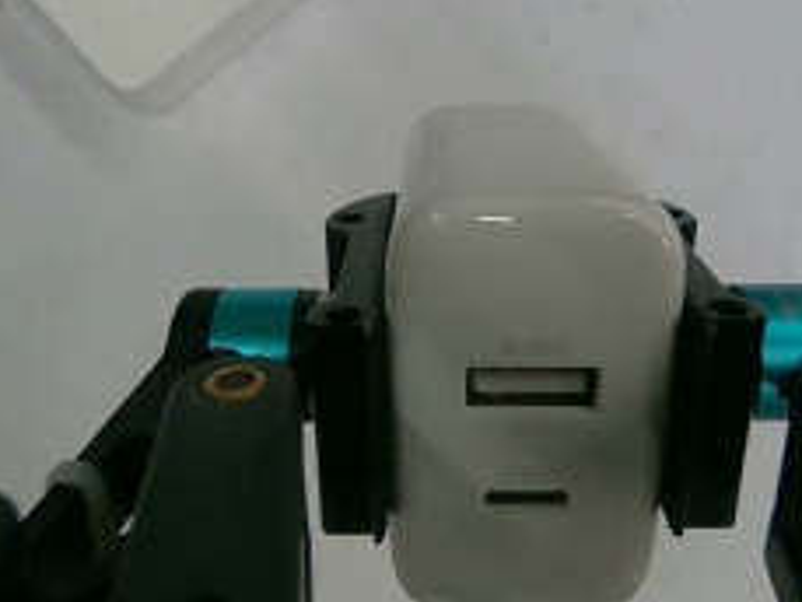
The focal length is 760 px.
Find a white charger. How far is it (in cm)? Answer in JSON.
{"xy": [534, 285], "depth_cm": 7.6}
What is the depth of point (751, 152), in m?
0.28
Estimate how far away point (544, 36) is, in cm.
27.5
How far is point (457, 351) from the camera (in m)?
0.08
